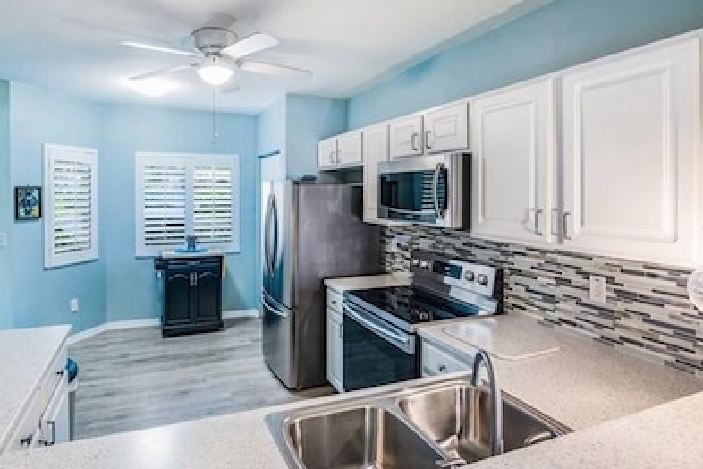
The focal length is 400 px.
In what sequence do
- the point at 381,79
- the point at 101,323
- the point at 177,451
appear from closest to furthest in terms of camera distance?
1. the point at 177,451
2. the point at 381,79
3. the point at 101,323

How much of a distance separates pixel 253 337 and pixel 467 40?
11.4ft

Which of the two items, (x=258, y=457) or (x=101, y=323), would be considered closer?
(x=258, y=457)

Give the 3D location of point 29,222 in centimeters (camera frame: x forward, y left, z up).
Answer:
(338, 309, 11)

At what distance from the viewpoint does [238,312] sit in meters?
5.00

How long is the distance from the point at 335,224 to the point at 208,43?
1751 millimetres

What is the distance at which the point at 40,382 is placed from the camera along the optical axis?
1378 millimetres

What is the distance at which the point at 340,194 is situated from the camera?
3.42 metres

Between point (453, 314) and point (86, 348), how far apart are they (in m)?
3.55

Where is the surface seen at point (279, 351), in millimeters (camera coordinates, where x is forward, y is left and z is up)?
(3453, 658, -964)

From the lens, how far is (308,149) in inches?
159

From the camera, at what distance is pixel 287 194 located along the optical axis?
3.23m

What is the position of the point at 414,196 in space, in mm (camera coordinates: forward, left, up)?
(2619, -344, 258)

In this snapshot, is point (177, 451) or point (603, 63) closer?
point (177, 451)

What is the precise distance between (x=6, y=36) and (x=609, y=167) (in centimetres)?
328

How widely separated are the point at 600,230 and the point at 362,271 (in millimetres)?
2032

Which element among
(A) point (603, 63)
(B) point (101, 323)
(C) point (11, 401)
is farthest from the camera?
(B) point (101, 323)

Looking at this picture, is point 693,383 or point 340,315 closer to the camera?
point 693,383

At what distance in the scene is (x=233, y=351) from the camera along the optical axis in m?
4.02

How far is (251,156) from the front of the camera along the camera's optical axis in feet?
16.3

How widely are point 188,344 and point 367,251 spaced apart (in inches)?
84.9

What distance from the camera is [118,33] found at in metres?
2.17

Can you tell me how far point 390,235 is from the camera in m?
3.52
